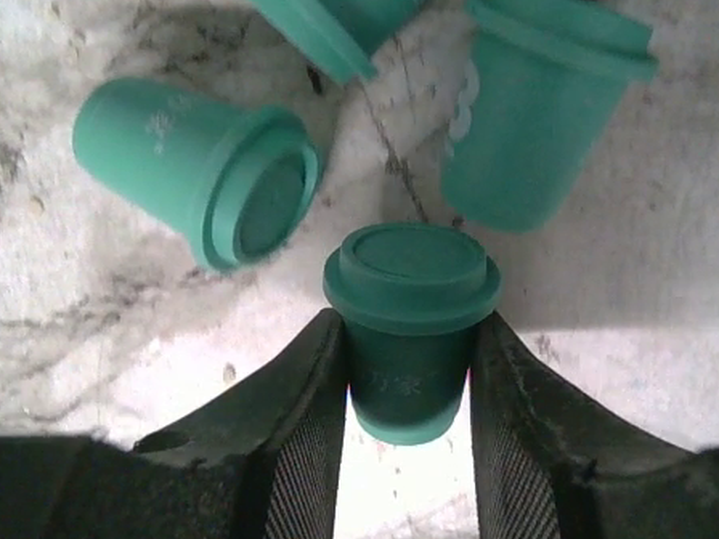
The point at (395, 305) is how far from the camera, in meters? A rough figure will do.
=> 0.12 meters, roughly.
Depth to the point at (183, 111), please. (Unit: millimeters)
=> Approximately 126 millimeters.
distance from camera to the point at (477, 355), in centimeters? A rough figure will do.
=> The point at (477, 355) sits about 13 centimeters away.
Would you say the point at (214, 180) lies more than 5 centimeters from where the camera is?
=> Yes
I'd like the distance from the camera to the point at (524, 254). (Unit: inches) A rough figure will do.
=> It's 6 inches away.
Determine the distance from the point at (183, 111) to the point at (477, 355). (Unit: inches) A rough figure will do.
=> ~3 inches
